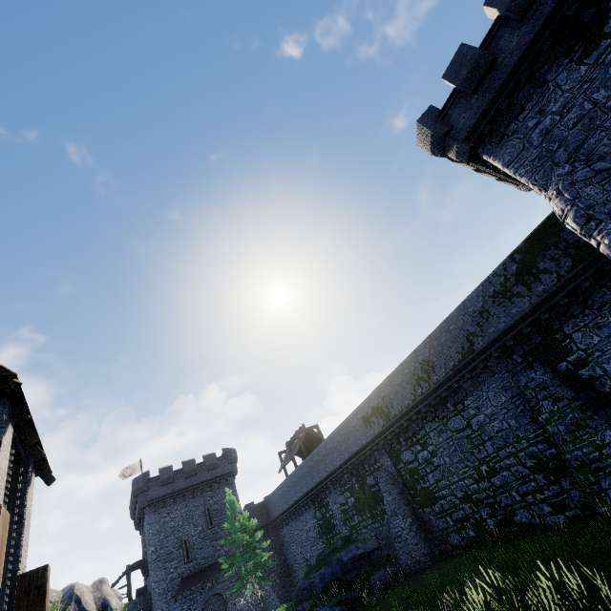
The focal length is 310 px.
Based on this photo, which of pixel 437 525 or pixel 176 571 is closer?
pixel 437 525

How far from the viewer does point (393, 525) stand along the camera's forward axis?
20.5m

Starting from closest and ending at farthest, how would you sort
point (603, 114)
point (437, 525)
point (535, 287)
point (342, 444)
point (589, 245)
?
point (603, 114) < point (589, 245) < point (535, 287) < point (437, 525) < point (342, 444)

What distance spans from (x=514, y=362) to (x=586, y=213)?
8012 mm

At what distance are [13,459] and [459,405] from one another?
20.1 meters

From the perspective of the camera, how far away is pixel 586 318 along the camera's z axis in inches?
516

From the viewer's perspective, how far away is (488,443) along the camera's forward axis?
16641 millimetres

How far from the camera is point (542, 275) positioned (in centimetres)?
1394

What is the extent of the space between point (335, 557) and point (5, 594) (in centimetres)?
1927

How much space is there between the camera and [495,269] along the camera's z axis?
15.6 meters

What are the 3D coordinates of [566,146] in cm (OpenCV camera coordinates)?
(944, -575, 1105)

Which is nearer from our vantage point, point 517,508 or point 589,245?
point 589,245

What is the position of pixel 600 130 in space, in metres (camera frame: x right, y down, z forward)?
(9.93, -5.91, 10.30)

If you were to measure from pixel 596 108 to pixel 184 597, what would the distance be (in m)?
45.1

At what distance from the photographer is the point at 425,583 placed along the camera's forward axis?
617 inches

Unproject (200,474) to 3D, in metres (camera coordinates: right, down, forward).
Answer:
(-12.58, 20.27, 36.75)

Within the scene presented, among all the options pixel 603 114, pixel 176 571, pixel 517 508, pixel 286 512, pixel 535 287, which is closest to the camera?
pixel 603 114

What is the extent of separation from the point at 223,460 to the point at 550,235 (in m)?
40.1

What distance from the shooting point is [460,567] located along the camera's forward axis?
15.1 metres

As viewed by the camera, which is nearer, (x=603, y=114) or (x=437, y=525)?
(x=603, y=114)

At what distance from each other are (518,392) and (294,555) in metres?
33.0

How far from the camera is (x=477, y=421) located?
1708 cm

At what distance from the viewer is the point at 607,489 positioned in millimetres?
11188
